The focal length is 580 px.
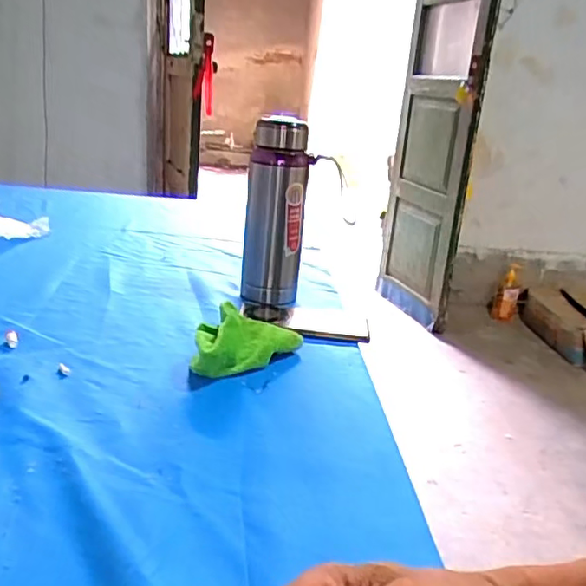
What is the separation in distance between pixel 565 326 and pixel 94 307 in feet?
6.127

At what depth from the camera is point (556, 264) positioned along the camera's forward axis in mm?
2388

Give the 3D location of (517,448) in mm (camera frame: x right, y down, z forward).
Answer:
(608, 421, 1566)

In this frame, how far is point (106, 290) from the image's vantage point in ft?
2.512

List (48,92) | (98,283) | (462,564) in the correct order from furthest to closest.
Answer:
1. (48,92)
2. (462,564)
3. (98,283)

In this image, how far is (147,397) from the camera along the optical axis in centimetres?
51.4

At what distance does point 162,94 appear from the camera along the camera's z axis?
2332 mm

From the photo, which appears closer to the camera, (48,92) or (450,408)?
(450,408)

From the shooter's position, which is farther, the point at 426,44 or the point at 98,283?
the point at 426,44

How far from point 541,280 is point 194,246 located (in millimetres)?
1805

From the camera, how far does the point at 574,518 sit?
131.9cm

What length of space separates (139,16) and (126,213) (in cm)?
123.7

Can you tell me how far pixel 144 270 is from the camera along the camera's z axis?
0.855 metres

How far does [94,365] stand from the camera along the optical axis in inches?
22.16

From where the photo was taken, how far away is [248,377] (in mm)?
566

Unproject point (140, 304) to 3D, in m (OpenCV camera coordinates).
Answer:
(-0.193, 0.015, 0.734)

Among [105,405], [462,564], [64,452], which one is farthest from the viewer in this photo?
[462,564]

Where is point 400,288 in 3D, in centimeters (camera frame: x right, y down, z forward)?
(45.7, -2.0, 245.0)

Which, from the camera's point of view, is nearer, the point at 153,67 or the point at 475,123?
the point at 475,123

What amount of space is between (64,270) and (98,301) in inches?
5.06

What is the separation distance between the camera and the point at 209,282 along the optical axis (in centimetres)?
83.2

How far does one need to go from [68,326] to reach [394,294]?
1936 millimetres
